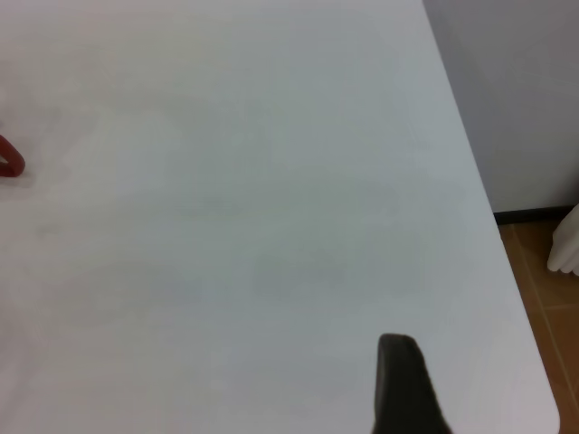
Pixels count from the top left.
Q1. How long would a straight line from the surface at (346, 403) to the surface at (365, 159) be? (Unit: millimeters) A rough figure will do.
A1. 255 millimetres

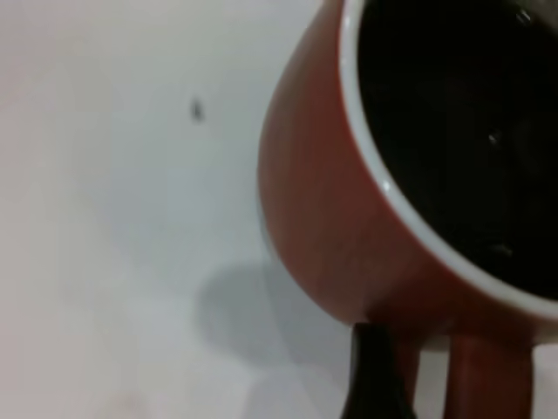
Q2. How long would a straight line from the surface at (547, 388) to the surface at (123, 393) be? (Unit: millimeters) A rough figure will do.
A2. 144 millimetres

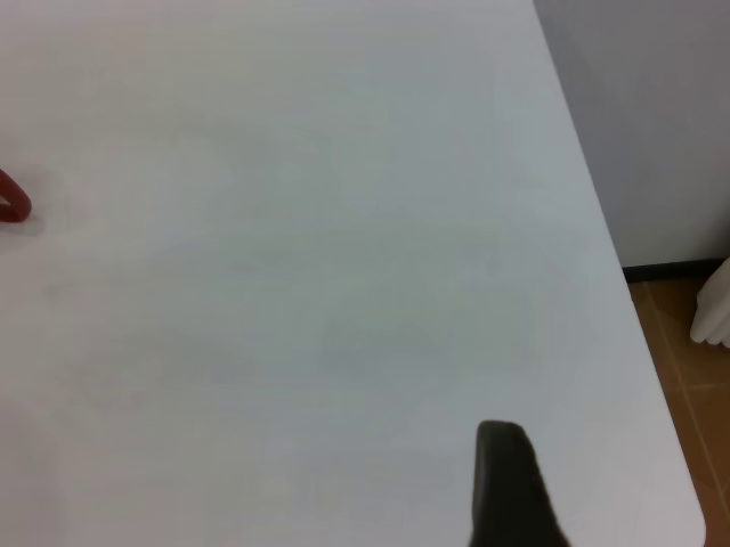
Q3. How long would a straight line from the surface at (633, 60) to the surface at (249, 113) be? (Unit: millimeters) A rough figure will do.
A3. 636 millimetres

